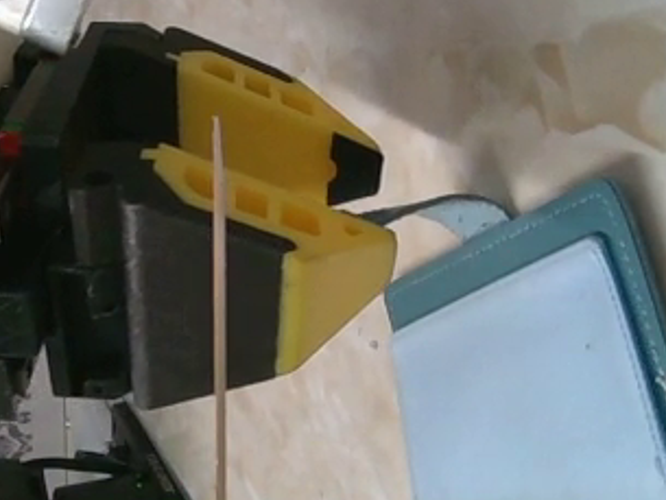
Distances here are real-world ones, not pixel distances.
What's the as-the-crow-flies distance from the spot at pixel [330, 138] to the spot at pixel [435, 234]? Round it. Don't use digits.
two inches
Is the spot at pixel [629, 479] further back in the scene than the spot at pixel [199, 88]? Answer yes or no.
no
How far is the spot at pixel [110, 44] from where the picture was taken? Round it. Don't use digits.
nine inches
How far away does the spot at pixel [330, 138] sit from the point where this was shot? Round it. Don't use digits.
nine inches
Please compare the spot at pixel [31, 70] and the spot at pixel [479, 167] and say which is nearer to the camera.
the spot at pixel [31, 70]
